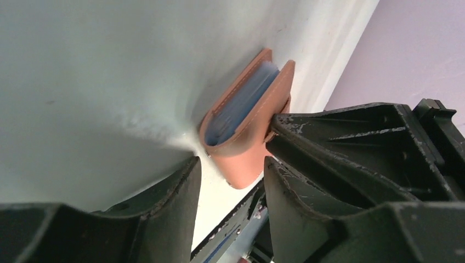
Query: Would a straight-line move of 1.4 centimetres from the gripper's fingertips be too short to reach the pocketed card? Write 1 for yes and 0 for no.
Result: 1
Query: Is the card holder located at column 234, row 134 sitting within 1 centimetre of the gripper's centerline? Write 1 for yes and 0 for no.
Result: 0
